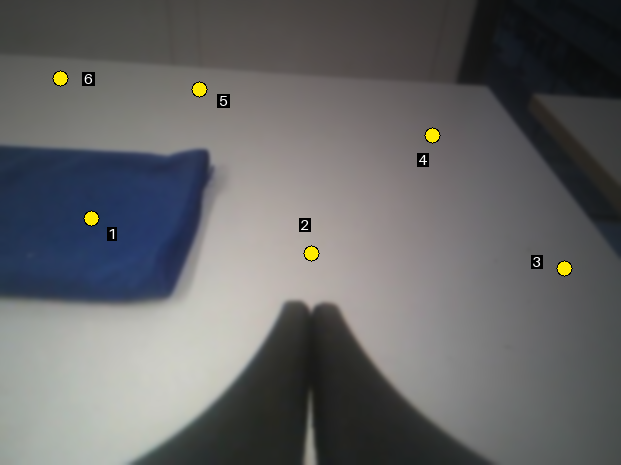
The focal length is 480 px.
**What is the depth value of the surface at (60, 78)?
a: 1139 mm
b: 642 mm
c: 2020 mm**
b: 642 mm

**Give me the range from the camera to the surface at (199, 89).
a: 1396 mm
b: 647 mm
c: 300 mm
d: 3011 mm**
b: 647 mm

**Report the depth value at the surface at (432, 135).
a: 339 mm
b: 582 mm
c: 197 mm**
b: 582 mm

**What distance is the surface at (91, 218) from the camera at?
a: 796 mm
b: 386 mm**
b: 386 mm

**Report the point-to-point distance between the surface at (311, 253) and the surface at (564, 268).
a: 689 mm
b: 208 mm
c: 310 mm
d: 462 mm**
b: 208 mm

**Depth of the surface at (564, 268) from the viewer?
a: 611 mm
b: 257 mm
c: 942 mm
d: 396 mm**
d: 396 mm

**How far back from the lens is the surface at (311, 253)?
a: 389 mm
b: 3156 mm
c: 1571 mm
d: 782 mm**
a: 389 mm

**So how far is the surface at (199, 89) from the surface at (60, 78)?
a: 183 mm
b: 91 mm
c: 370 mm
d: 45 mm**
a: 183 mm

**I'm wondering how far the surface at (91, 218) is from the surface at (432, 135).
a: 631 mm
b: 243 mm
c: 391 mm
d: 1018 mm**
c: 391 mm

